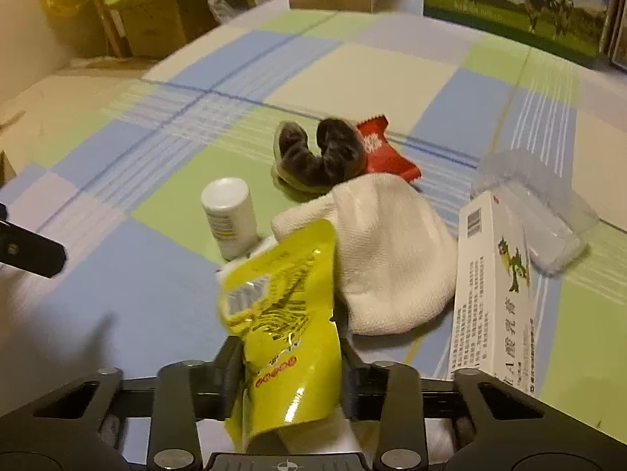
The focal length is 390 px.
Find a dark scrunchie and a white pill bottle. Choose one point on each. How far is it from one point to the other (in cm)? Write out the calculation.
Dark scrunchie: at (311, 159), depth ~ 24.5 cm
White pill bottle: at (231, 217), depth ~ 20.3 cm
Offset in the image plane ~ 6.1 cm
Depth offset = 24.5 - 20.3 = 4.2 cm
Straight-line distance = sqrt(offset in the image plane**2 + depth offset**2) = sqrt(6.1**2 + 4.2**2) = 7.4 cm
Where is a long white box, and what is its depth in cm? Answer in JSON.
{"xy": [489, 289], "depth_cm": 16.0}
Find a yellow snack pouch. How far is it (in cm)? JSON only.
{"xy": [282, 310], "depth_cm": 14.1}
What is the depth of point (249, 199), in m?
0.207
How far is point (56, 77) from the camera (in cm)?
125.3
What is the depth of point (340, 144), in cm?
24.6
